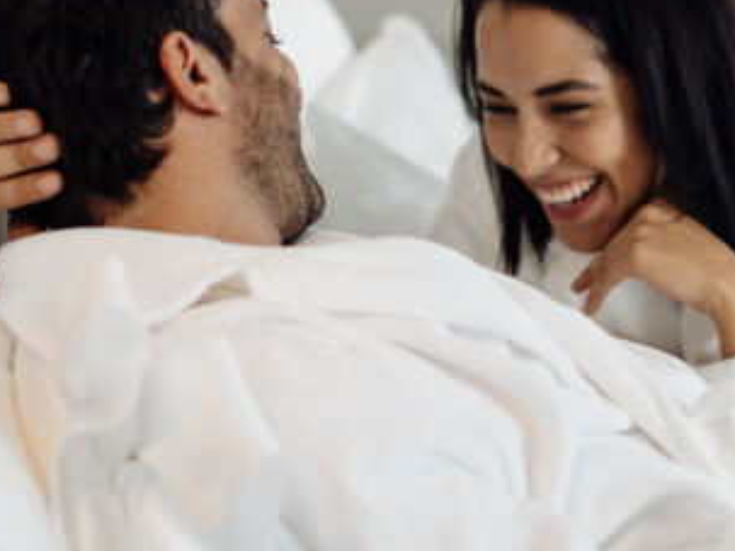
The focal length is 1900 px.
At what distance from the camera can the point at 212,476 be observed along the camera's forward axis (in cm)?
87

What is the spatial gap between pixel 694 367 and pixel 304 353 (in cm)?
55

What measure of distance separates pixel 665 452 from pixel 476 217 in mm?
658

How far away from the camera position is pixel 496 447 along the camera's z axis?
99 centimetres

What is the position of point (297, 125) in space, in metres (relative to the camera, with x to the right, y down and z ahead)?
(-0.05, -0.10, 1.29)

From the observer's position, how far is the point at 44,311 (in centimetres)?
99

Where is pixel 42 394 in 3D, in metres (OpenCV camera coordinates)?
(-0.16, 0.06, 0.96)

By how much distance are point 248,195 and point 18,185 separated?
16 centimetres

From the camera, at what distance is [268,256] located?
1.06 meters

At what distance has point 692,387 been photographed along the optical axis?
4.06ft

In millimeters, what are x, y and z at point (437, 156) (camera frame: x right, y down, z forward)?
(77, -130, 2065)

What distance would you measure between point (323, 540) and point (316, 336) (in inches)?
5.4

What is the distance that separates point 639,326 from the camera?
5.13 ft

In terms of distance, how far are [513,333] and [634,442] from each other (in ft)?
0.31

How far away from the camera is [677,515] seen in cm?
105

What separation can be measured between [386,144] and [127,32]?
29.1 inches

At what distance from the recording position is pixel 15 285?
40.4 inches

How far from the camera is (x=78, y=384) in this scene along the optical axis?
2.98ft
